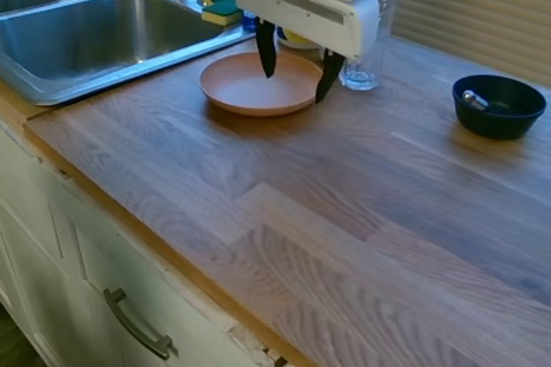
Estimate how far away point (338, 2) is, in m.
0.608
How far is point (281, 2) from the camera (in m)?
0.675
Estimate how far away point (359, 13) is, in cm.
60.1
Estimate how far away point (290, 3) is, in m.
0.667
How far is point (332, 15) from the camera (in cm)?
63.8
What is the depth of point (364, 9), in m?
0.604
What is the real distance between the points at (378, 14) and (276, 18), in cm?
13.4
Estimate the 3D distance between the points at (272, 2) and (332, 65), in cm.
11.0
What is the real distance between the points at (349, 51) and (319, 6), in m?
0.064
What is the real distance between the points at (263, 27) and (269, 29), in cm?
0.9
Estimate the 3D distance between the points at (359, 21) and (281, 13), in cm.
11.6
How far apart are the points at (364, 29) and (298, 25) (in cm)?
9.6
